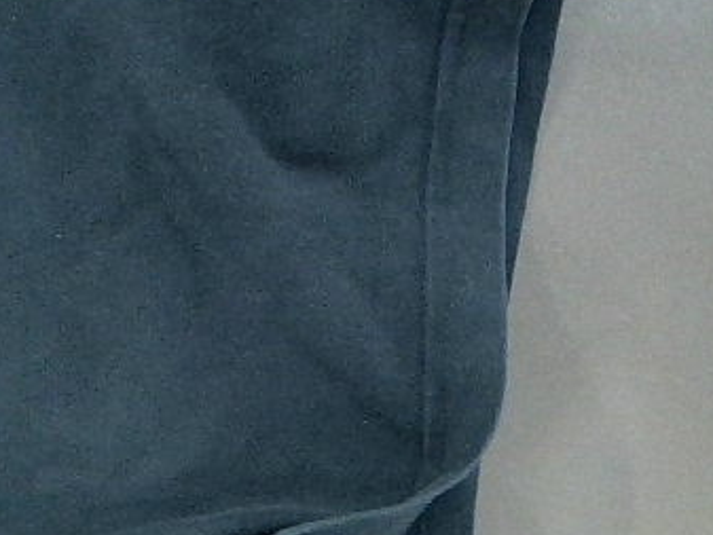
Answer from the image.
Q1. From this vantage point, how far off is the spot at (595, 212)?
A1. About 0.286 m from the camera.

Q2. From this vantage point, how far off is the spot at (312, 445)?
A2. About 0.288 m from the camera.

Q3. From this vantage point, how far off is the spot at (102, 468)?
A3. About 0.294 m from the camera.

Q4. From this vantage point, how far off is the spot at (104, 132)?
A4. About 0.296 m from the camera.

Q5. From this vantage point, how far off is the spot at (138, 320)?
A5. About 0.294 m from the camera.

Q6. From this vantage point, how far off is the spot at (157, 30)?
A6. About 0.296 m from the camera.

